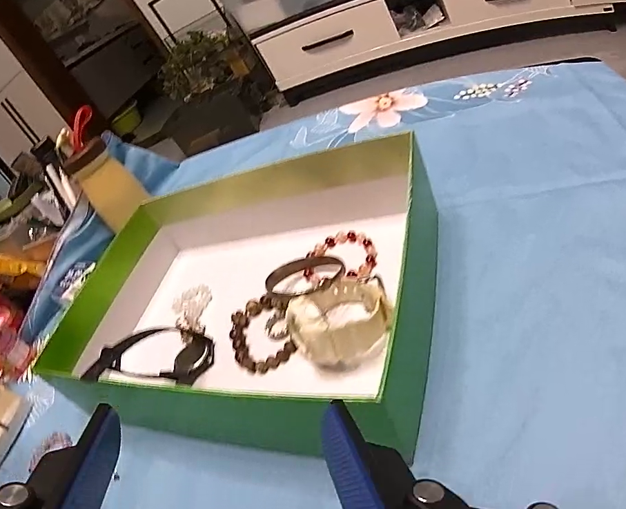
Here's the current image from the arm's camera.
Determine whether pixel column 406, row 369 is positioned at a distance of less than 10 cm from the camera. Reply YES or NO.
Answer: NO
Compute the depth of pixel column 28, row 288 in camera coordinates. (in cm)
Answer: 52 cm
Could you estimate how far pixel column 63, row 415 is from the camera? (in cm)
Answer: 32 cm
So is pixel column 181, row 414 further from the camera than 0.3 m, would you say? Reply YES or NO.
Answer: NO
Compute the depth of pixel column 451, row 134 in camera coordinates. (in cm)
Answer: 41 cm
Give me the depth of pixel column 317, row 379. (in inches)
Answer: 10 in
